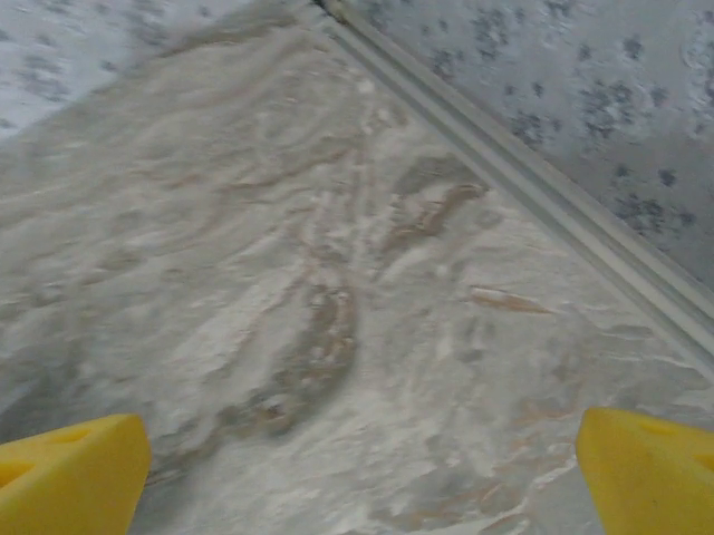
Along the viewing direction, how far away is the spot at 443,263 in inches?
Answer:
12 inches
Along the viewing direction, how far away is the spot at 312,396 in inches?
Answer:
11 inches
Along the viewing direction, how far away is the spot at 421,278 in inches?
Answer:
12 inches
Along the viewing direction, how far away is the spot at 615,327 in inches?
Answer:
10 inches
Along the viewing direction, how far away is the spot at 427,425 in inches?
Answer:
10 inches
